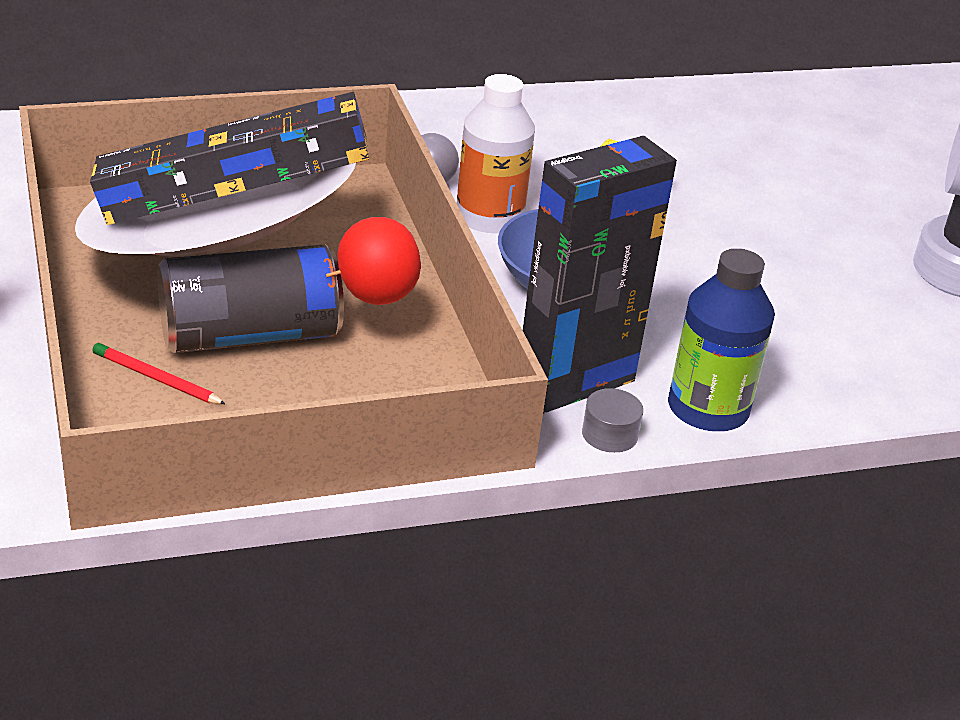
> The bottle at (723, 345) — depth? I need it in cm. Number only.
102.1
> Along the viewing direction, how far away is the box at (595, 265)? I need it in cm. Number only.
100.5
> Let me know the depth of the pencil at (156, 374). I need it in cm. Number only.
104.6
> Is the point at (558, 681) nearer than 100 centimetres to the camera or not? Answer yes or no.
No.
